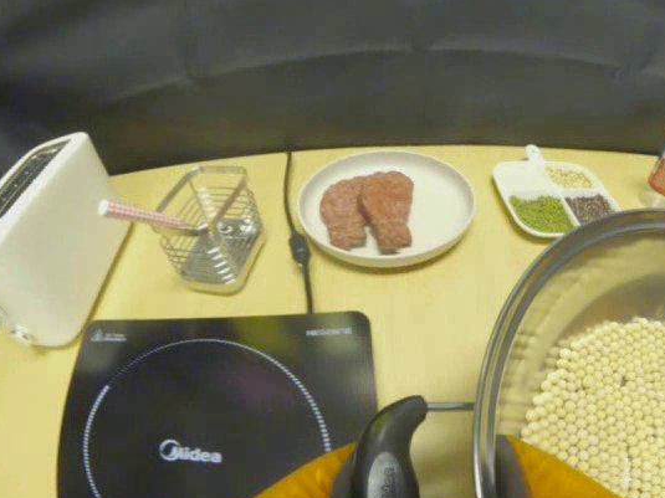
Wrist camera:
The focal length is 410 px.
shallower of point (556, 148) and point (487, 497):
point (487, 497)
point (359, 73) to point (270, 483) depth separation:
11.1 inches
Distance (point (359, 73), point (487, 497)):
21.7 inches
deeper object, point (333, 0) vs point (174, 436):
point (333, 0)
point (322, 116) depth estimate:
22.1 inches
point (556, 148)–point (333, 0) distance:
17.3 inches
